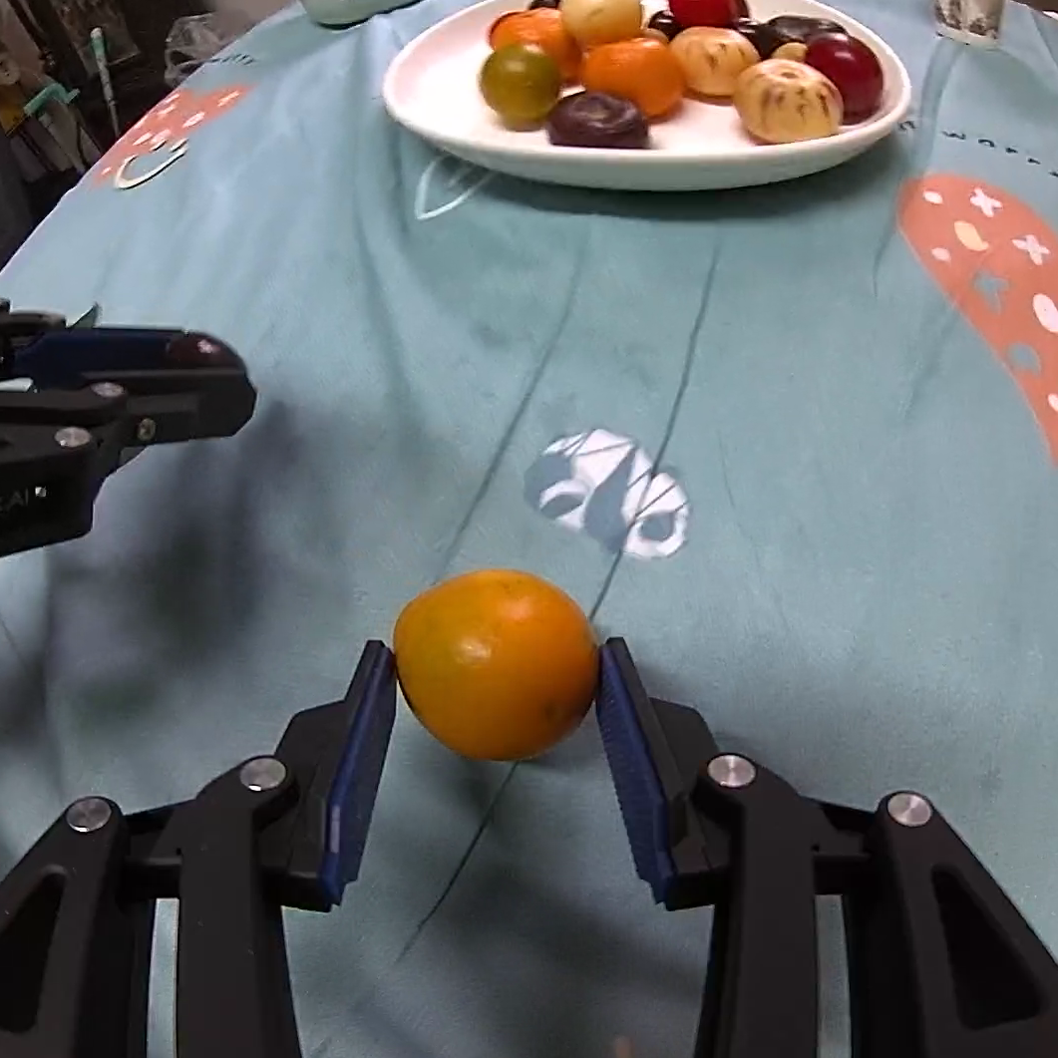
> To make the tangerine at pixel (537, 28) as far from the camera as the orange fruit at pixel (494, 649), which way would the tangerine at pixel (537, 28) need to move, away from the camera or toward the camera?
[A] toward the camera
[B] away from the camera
[A] toward the camera
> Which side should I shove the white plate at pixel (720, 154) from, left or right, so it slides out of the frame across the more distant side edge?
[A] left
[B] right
[B] right
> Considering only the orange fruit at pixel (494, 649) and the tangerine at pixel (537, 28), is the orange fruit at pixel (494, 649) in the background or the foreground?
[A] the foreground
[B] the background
[A] the foreground
